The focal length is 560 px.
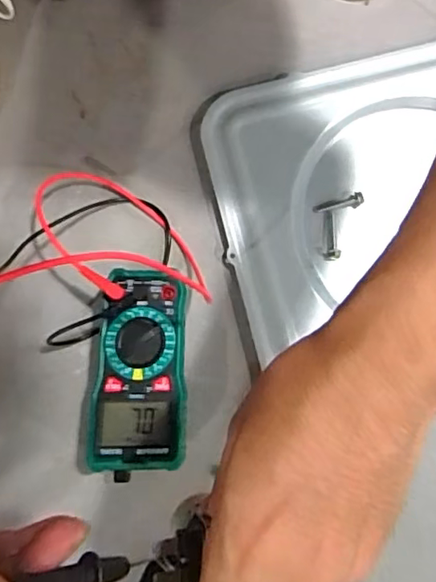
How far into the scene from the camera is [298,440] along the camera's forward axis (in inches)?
8.30

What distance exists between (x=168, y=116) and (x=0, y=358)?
0.236m

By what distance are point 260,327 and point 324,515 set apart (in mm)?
239

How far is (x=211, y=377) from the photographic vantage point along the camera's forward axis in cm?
45.8

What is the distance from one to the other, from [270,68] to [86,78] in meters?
0.165

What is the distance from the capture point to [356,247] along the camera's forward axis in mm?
492

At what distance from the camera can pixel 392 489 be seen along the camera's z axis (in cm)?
21.9

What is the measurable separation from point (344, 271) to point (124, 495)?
24.7cm

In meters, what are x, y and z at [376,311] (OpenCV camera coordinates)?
(0.057, 0.007, 0.200)

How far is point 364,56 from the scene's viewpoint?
1.533 ft

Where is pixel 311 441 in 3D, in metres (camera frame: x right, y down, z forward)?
(0.034, 0.052, 0.210)

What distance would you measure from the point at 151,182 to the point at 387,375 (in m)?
0.312

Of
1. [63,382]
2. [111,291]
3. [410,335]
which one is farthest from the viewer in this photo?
[63,382]

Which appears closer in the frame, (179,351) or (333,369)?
(333,369)

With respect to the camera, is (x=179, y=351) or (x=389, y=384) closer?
(x=389, y=384)

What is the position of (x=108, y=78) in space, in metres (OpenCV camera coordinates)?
(-0.098, -0.190, 0.482)

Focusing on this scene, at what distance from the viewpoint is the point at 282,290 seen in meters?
0.447

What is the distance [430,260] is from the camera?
18.8 centimetres

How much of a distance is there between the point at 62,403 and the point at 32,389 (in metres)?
0.025

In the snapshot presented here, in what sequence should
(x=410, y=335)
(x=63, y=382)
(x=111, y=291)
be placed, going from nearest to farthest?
(x=410, y=335) < (x=111, y=291) < (x=63, y=382)

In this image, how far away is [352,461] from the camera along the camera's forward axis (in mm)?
210

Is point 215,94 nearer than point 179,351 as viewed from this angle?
No

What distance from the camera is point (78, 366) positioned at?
463mm
